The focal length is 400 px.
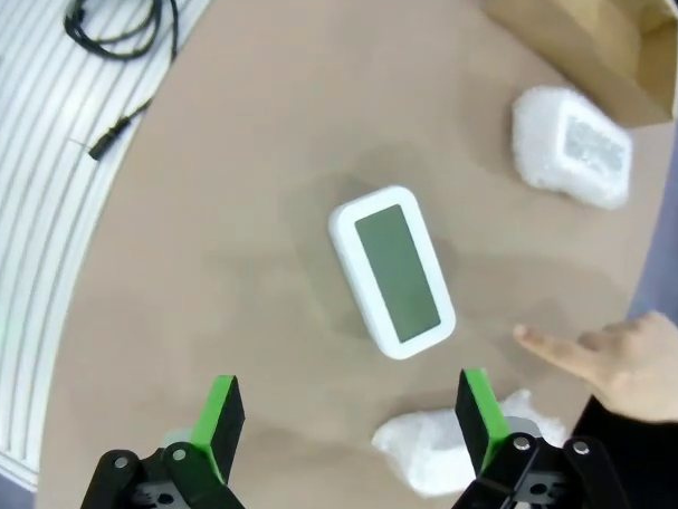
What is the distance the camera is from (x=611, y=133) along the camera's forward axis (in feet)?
1.115

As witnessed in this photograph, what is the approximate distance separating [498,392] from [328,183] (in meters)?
0.286

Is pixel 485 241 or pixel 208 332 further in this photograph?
pixel 485 241

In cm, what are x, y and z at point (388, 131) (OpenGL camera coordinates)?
(4.4, 11.2, -35.7)

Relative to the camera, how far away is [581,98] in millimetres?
318

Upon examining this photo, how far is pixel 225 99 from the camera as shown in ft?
1.073

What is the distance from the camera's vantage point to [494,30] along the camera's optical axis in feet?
1.215

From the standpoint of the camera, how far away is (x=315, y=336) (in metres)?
0.359

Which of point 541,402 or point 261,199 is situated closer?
point 261,199

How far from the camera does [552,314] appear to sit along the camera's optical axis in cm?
41.2

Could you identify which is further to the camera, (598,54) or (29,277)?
(29,277)

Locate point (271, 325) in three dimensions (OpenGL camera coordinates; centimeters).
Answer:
(-5.9, -6.2, -35.0)

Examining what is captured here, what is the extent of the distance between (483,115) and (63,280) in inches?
20.45

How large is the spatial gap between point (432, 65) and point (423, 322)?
243mm

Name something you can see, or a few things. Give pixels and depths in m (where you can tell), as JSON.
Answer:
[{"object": "black cable", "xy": [121, 25]}, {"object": "bare white clock", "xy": [390, 271], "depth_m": 0.320}, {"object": "open brown cardboard box", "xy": [589, 41], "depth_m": 0.314}]

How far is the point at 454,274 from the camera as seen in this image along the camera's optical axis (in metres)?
0.381

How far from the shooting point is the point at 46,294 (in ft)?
1.388

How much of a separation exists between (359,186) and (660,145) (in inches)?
17.97
